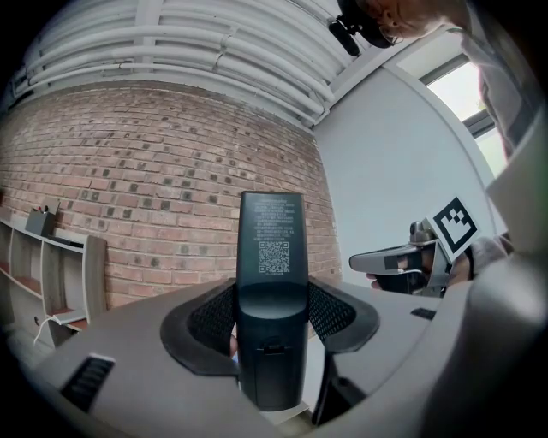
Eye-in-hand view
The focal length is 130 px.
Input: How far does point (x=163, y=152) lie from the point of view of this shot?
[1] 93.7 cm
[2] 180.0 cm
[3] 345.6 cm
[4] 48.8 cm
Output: [4] 48.8 cm
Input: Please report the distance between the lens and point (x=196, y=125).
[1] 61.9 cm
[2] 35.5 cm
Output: [1] 61.9 cm
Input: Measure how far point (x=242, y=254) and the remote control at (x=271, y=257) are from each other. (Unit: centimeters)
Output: 2.3 cm
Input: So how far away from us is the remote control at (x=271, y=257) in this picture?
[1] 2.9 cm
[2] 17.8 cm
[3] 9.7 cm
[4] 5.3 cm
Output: [3] 9.7 cm
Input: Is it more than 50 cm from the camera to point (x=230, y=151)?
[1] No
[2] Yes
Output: [2] Yes
